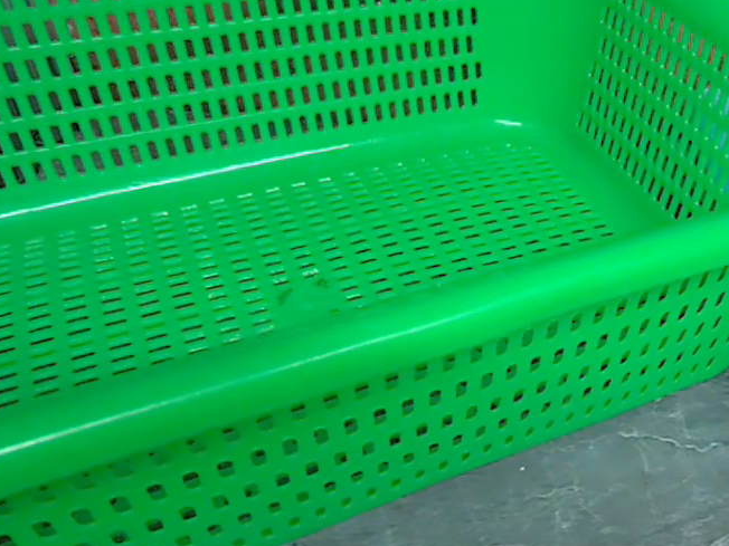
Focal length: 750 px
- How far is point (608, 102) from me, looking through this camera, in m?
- It's roughly 0.351 m from the lens.
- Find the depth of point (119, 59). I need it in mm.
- Looks like 355 mm.
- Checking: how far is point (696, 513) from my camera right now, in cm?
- I'd estimate 21.8 cm.
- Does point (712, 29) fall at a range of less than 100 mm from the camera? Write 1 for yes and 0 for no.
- 0
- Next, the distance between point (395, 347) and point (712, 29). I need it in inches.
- Straight line: 7.7 in.
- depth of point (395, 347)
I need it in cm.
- 16.6 cm, roughly.
